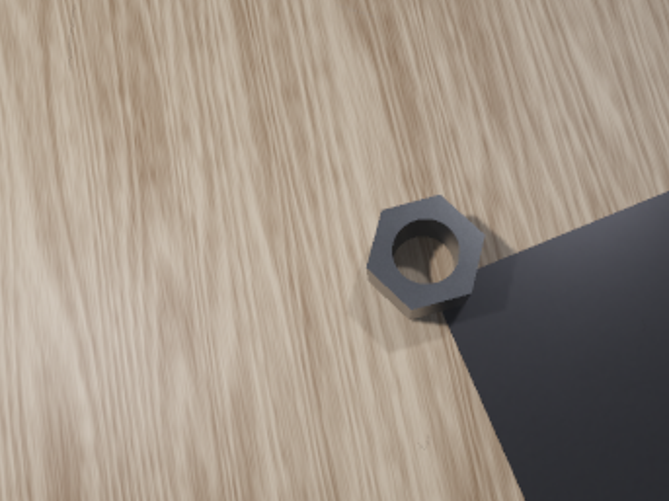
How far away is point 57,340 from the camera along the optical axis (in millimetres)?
198

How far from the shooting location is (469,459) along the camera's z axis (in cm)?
17.5

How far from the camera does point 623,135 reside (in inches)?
7.92

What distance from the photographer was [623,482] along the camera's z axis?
168mm

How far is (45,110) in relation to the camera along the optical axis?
0.223m

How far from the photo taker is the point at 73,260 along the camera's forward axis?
0.675 ft

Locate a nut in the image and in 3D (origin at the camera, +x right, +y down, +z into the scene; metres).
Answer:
(439, 229), at (0.033, -0.006, 0.185)

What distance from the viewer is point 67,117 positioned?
0.221m
